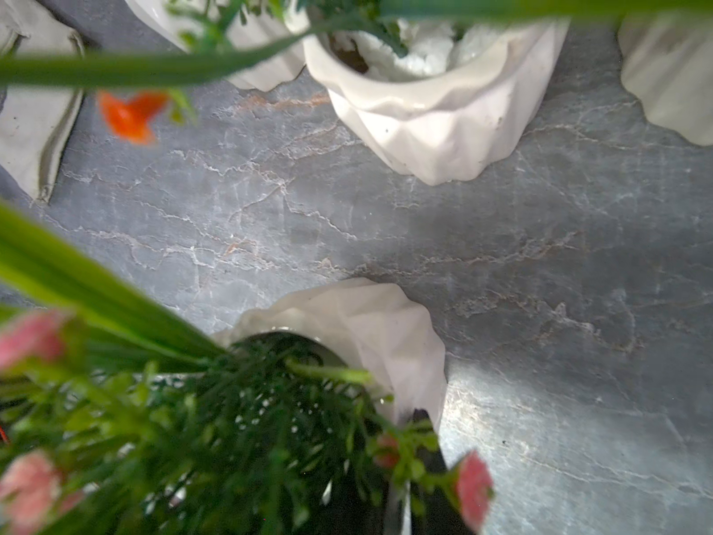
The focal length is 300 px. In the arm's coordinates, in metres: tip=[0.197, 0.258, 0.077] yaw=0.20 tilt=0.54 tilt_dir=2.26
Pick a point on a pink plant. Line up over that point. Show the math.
Pink plant: at (475, 483)
Spot straight below the gripper: (427, 364)
Gap right in the image ≈ 0.026 m
Gap up in the image ≈ 0.007 m, ignoring height (the point only appears below the landing spot because of the viewpoint)
Image right, in the arm's axes = (cos(yaw), sin(yaw)) = (cos(0.20), sin(0.20)) = (0.980, 0.199)
Image up, in the arm's axes = (-sin(yaw), cos(yaw)) = (-0.199, 0.980)
Move = gap right × image right + gap up × image up = 0.026 × (0.980, 0.199) + 0.007 × (-0.199, 0.980) = (0.024, 0.012) m
New position = tip + move = (0.197, 0.258) + (0.024, 0.012) = (0.221, 0.270) m
Length of the move = √(0.024² + 0.012²) = 0.027 m
Already lined up (within 0.02 m)? 0.027 ≥ 0.02, so no
